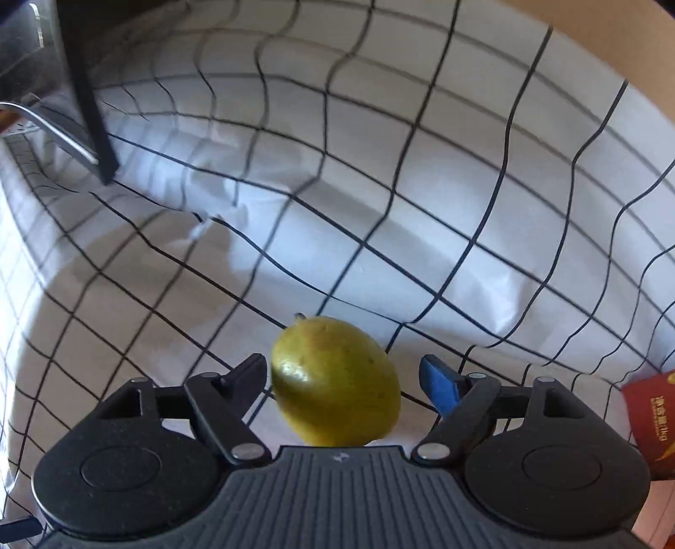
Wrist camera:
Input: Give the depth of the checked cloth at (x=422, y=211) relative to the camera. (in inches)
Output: 6.0 in.
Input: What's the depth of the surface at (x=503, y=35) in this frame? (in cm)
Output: It's about 10.3 cm away.
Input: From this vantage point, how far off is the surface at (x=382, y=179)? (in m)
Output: That's 0.155 m.
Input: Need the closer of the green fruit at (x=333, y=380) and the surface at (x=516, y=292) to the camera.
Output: Looks like the green fruit at (x=333, y=380).
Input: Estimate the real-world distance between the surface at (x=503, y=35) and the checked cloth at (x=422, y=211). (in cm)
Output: Roughly 10.7 cm.
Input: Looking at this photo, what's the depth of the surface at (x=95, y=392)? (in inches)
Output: Depth: 6.2 in.
